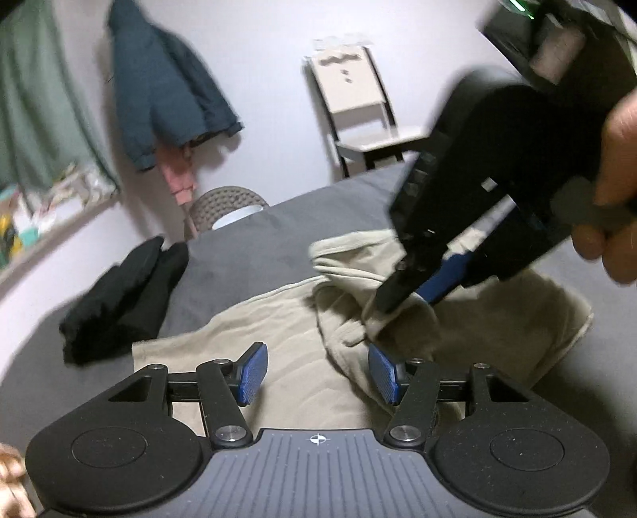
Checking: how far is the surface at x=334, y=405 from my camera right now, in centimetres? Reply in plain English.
The z-distance from the camera to the surface at x=334, y=405 is 16 centimetres.

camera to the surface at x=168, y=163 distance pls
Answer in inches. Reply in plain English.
In this image, the depth of the surface at x=168, y=163 is roughly 43 inches.

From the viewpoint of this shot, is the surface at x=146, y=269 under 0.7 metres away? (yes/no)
yes

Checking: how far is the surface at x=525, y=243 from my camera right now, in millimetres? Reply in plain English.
The depth of the surface at x=525, y=243 is 131 millimetres.

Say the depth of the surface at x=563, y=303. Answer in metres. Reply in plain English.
The surface at x=563, y=303 is at a depth of 0.15 metres.

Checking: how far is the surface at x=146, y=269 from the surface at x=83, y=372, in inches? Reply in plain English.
The direct distance between the surface at x=146, y=269 and the surface at x=83, y=372 works out to 6 inches.

